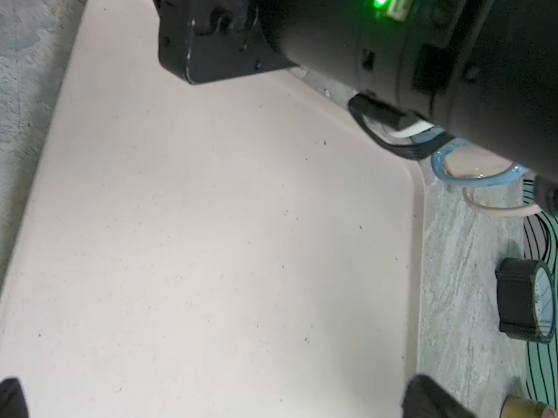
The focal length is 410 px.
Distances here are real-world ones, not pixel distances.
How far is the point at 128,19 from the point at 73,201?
10.6 cm

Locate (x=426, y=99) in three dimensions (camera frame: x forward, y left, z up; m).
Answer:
(0.101, -0.034, 0.024)

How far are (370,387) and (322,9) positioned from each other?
35.5cm

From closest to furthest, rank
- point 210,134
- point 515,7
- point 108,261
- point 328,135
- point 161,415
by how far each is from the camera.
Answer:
1. point 515,7
2. point 108,261
3. point 161,415
4. point 210,134
5. point 328,135

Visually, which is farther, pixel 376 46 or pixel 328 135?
pixel 328 135

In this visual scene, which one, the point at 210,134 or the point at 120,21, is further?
the point at 210,134

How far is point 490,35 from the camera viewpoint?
8.4 centimetres

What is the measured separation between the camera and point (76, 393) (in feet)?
0.672

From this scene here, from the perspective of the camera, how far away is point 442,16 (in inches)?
3.47

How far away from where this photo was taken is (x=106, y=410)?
0.217 metres

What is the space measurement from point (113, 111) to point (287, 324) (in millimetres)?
192

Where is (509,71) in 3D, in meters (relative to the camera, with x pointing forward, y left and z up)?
(0.085, -0.043, 0.025)

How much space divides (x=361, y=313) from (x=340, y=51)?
311 millimetres

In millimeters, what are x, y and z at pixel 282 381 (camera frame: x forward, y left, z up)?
(314, 1, -114)

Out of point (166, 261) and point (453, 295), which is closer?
point (166, 261)

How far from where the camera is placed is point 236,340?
11.20 inches

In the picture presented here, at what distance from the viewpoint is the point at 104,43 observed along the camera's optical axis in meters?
0.213

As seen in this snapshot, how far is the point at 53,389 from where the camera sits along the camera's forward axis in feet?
0.646

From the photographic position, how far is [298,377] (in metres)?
0.328

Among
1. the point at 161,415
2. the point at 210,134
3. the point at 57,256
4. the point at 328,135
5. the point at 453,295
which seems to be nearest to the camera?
the point at 57,256

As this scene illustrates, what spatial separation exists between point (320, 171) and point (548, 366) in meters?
0.603

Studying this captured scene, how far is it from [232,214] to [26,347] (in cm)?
14.2

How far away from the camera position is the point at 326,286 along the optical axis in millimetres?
357
